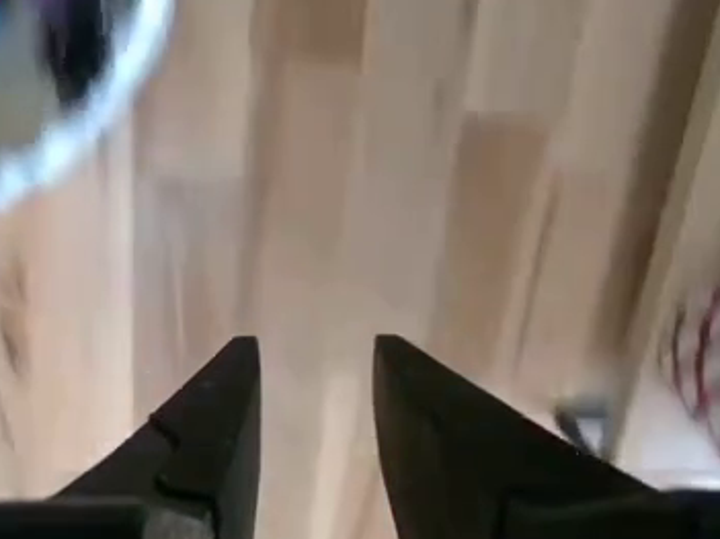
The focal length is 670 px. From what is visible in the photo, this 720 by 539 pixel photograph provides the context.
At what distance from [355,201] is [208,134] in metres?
0.068

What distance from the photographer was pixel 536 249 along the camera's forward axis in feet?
1.014

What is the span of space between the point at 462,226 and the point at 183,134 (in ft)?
0.411

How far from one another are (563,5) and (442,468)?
242mm

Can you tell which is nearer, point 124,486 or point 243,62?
point 124,486

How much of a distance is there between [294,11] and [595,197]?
0.154 metres

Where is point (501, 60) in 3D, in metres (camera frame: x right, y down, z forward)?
(0.055, -0.084, 0.274)

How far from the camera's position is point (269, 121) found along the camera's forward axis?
0.261 metres

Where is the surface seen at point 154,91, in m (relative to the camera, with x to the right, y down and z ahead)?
(-0.079, -0.069, 0.247)

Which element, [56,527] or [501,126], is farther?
[501,126]

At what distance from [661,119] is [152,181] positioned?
215mm

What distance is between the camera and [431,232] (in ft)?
0.967

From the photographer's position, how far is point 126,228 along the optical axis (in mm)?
263

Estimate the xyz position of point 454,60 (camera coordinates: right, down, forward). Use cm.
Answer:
(3.6, -8.3, 27.0)

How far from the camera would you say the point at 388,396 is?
0.095 metres

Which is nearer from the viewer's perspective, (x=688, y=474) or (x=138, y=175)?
(x=138, y=175)

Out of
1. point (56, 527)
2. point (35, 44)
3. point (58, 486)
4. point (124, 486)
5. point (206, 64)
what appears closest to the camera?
point (56, 527)

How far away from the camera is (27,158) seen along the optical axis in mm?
130

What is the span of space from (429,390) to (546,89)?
22.6 cm

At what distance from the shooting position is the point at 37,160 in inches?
5.15

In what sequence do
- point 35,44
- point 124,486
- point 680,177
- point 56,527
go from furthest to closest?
1. point 680,177
2. point 35,44
3. point 124,486
4. point 56,527

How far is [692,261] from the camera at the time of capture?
27.3 centimetres

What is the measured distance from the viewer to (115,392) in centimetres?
28.9
